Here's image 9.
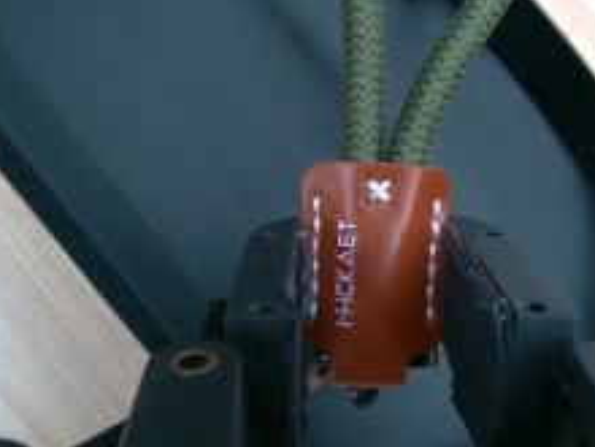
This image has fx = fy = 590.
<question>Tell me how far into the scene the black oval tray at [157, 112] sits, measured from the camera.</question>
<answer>20.0 cm.</answer>
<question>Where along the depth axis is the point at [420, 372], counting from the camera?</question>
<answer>19.3 cm.</answer>
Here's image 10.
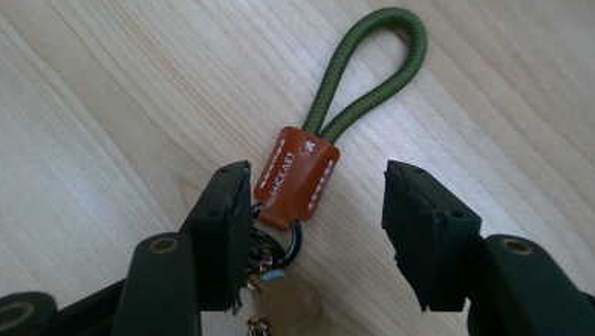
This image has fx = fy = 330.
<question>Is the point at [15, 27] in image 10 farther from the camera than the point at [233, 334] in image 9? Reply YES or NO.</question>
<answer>YES.</answer>
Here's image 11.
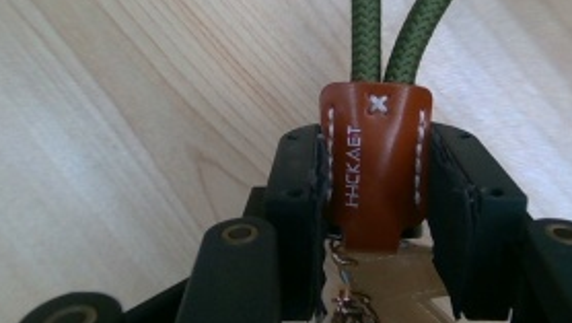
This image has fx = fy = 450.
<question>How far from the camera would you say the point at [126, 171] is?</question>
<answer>15.9 cm.</answer>
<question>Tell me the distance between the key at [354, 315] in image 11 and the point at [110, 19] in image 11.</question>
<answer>12.7 cm.</answer>
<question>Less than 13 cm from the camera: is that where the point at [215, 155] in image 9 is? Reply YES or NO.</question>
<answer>NO.</answer>
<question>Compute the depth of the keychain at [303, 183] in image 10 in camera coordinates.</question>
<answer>12.9 cm.</answer>
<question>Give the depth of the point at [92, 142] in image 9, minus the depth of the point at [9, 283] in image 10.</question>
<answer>5.9 cm.</answer>
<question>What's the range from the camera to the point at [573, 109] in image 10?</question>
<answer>14.2 cm.</answer>
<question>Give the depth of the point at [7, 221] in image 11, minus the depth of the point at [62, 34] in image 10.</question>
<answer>2.3 cm.</answer>
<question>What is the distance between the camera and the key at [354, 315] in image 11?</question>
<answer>14.2 cm.</answer>
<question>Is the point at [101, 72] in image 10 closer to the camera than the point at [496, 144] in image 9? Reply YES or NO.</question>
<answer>YES.</answer>
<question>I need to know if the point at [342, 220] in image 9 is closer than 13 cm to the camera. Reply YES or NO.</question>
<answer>YES.</answer>
